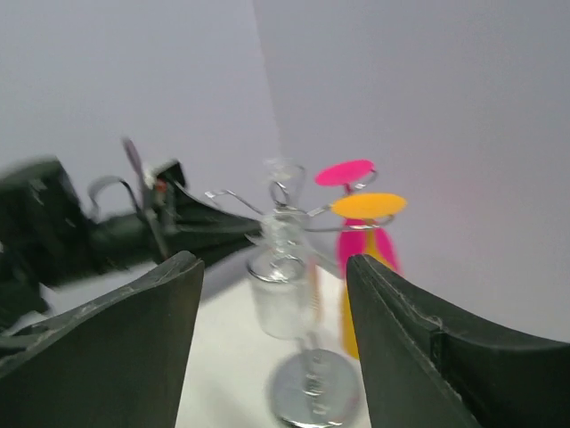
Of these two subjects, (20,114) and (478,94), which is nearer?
(478,94)

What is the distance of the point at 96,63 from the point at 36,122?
131 millimetres

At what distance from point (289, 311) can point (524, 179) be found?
32.7 cm

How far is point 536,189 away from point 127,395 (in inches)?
19.96

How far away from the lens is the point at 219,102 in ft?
2.487

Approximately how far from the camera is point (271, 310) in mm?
372

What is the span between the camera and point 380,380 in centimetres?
10.5

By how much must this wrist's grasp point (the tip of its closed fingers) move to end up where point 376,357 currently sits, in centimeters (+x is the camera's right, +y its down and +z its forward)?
(3.0, 2.3, -4.0)

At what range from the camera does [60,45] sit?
56.8cm

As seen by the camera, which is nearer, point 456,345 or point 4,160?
point 456,345

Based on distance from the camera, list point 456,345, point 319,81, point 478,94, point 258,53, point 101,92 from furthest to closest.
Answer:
point 258,53 → point 319,81 → point 101,92 → point 478,94 → point 456,345

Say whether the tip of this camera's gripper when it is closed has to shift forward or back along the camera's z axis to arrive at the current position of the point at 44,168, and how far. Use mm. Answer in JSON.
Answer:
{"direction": "forward", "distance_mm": 173}

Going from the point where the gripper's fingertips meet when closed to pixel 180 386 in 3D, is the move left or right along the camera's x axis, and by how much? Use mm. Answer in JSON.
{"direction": "left", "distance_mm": 28}

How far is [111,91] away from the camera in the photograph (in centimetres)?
63.3

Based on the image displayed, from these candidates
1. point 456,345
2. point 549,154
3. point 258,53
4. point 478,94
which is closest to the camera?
point 456,345

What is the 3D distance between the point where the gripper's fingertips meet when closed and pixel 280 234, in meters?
0.204

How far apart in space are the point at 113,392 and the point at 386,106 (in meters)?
0.580

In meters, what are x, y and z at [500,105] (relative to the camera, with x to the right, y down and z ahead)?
(0.252, -0.126, 0.447)

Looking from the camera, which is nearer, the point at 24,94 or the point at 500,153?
the point at 500,153

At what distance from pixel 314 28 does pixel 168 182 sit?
1.305ft

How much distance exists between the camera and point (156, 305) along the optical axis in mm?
94

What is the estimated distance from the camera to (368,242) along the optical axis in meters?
0.433

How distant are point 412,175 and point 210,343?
1.537ft

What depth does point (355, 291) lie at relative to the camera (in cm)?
13.5

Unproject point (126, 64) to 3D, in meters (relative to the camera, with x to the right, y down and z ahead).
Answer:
(-0.264, -0.249, 0.634)

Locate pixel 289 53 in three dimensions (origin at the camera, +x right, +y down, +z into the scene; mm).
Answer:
(9, -298, 711)

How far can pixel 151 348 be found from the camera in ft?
0.299
